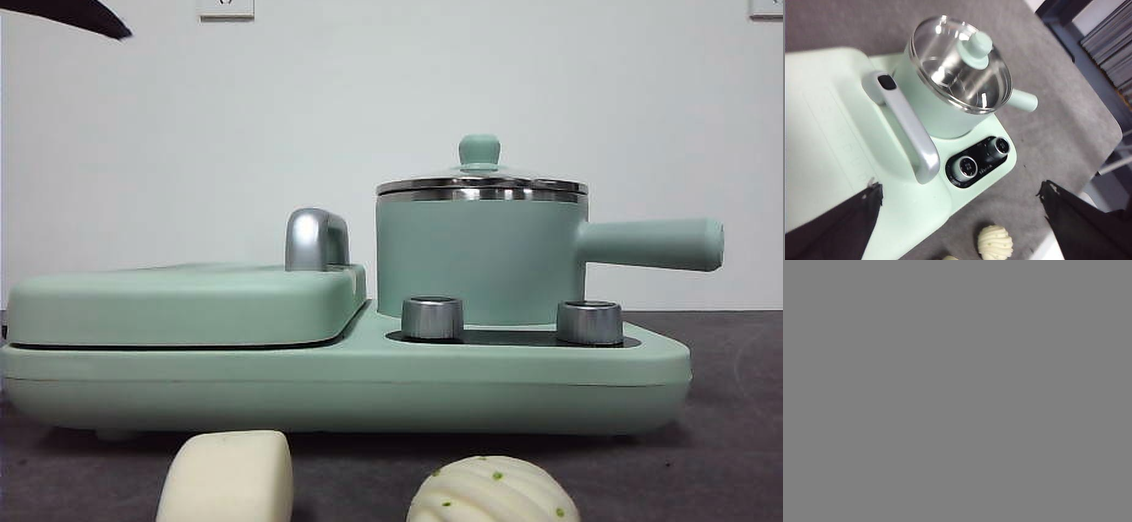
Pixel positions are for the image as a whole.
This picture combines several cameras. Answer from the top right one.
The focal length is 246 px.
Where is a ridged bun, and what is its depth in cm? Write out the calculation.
Position in the image: (996, 241)
Endpoints: (977, 242), (1012, 242)
Apparent size = 1012 - 977 = 35 px
Real size ~ 5.3 cm
Depth = focal length * real size / apparent size = 246 * 5.3 / 35 = 37.3 cm
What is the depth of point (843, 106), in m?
0.277
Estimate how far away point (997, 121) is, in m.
0.446
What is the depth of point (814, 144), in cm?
24.5
